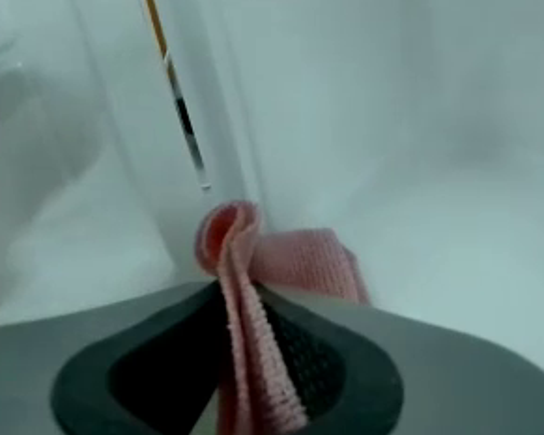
Let me know whether the surface at <227, 185> is farther from the camera than 0.06 meters.
Options: Yes | No
Yes
Estimate the camera's range to the surface at <189, 68>.
Options: 0.12 meters | 0.20 meters
0.12 meters
What's the z-distance of the surface at <402, 34> from the camera?
Options: 0.26 meters | 0.16 meters
0.16 meters
Identify whichever of the surface at <159, 4> and the surface at <58, 180> lies farther from the camera.
Options: the surface at <159, 4> | the surface at <58, 180>
the surface at <58, 180>
